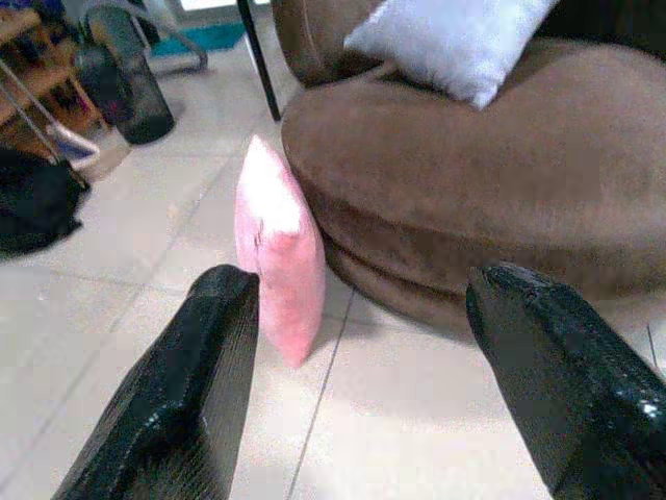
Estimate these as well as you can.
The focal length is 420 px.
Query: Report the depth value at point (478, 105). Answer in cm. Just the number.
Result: 62.5
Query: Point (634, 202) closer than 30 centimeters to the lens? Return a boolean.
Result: False
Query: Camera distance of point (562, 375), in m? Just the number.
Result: 0.067
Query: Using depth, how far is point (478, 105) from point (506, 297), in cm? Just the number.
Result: 61.1
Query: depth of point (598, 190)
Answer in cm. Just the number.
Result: 51.5
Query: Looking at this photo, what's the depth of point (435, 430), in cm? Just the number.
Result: 71.9
